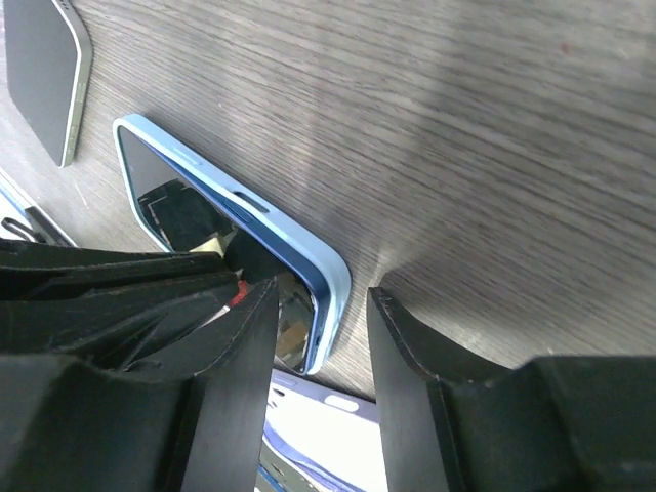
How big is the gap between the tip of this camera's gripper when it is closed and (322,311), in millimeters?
7

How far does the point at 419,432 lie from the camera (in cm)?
6.3

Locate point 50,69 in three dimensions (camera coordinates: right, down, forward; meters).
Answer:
(-0.166, -0.105, 0.237)

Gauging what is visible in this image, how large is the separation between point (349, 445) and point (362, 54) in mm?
189

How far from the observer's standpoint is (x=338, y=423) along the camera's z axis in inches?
8.14

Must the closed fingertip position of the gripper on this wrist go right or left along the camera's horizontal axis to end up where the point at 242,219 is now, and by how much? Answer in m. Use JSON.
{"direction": "left", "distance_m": 0.031}

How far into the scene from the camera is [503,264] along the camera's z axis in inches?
4.36

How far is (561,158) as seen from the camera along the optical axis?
3.52 inches

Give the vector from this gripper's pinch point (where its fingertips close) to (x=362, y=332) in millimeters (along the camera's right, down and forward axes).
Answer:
(16, 18, 18)

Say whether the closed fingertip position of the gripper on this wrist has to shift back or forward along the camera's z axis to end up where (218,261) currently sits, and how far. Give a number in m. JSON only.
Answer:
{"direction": "forward", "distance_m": 0.030}

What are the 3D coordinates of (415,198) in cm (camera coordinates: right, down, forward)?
(2.6, -1.4, 12.0)

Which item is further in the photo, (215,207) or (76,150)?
(76,150)

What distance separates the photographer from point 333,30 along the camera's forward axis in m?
0.112

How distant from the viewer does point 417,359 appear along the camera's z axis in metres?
0.079

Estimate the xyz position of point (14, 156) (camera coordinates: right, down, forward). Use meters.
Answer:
(-0.338, -0.096, 0.426)

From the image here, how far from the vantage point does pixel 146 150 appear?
19.3cm

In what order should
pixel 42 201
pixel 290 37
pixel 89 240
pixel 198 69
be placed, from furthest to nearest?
1. pixel 42 201
2. pixel 89 240
3. pixel 198 69
4. pixel 290 37

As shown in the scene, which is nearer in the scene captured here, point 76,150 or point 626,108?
point 626,108

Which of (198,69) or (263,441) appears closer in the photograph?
(198,69)

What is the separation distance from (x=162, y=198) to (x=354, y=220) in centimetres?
11.7

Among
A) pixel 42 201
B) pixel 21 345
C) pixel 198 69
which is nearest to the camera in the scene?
pixel 21 345

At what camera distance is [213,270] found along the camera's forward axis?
0.579 ft

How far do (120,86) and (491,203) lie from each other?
19.6 centimetres

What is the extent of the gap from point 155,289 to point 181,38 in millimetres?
99

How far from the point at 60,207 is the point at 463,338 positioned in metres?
0.416

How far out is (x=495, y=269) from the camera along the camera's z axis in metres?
0.113
